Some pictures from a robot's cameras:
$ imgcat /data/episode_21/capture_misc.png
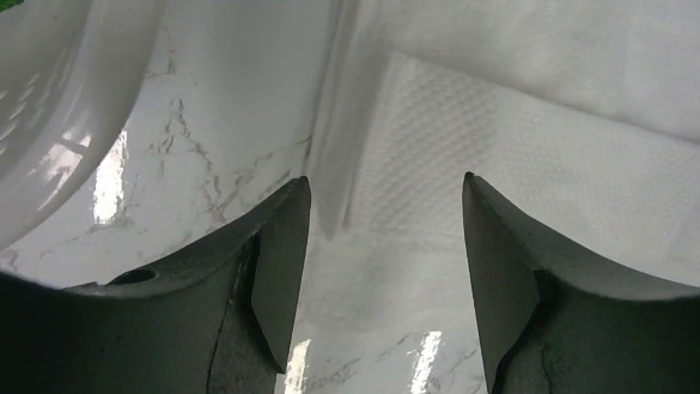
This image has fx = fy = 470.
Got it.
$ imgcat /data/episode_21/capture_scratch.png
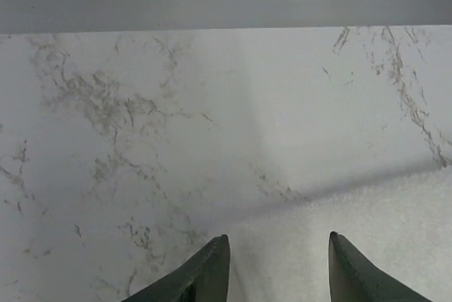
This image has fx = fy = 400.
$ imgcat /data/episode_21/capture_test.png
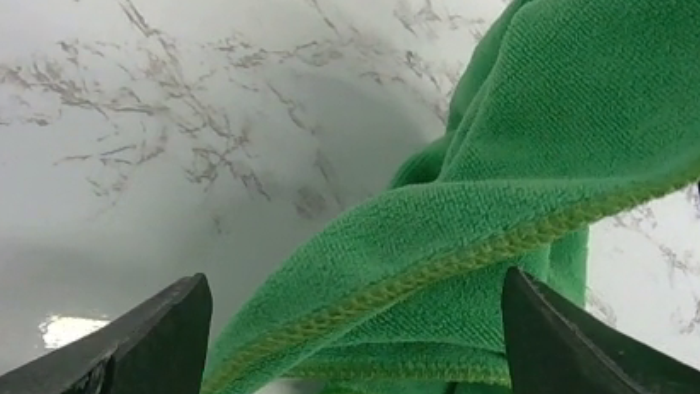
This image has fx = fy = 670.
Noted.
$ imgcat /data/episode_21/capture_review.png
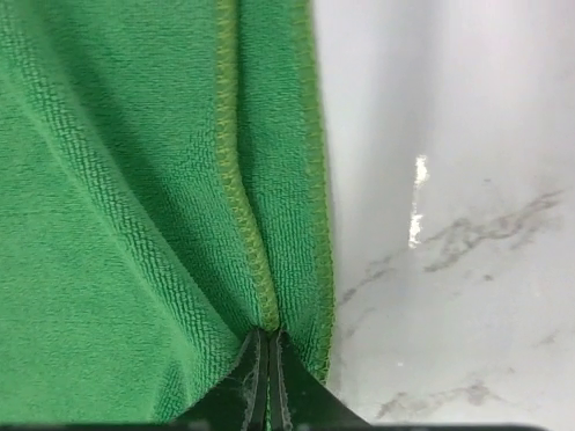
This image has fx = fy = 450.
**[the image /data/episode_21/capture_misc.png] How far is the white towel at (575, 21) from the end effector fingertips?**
roughly 13.3 centimetres

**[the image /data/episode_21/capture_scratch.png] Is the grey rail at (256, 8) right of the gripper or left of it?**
left

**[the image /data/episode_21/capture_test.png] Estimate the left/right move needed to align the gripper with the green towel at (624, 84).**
6.2 centimetres right

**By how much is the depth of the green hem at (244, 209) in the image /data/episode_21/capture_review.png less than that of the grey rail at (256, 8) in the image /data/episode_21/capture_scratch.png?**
6.5 centimetres

